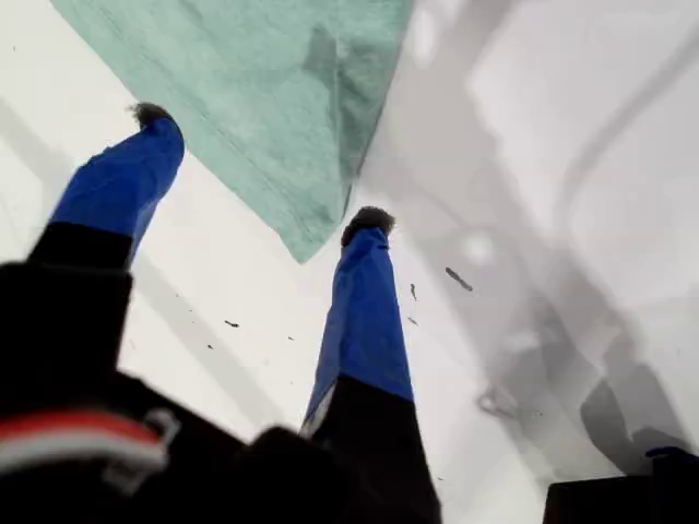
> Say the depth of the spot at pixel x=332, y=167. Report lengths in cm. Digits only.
25.9
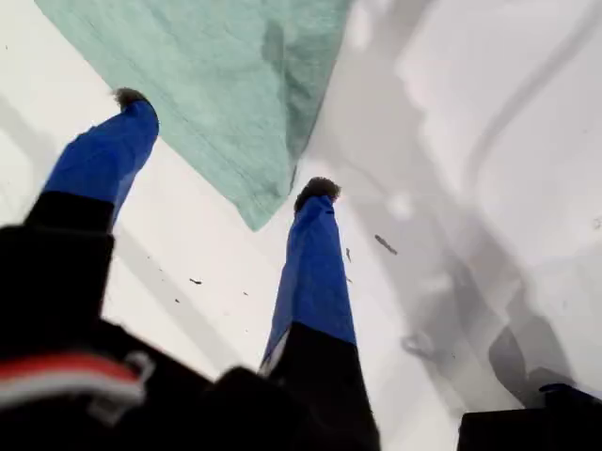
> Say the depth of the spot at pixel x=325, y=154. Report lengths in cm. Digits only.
25.7
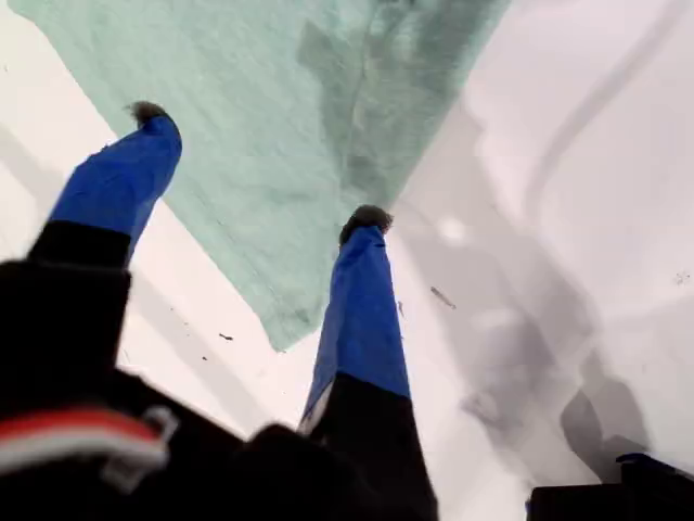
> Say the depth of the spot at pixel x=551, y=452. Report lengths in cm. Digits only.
27.5
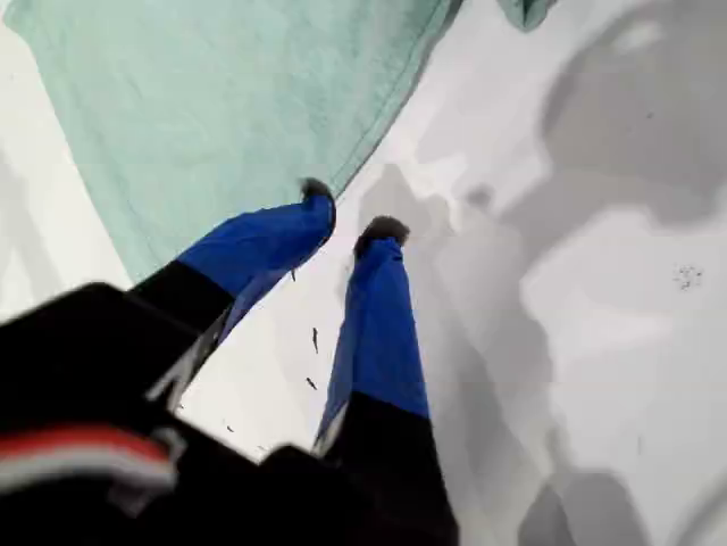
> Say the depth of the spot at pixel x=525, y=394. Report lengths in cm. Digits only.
17.2
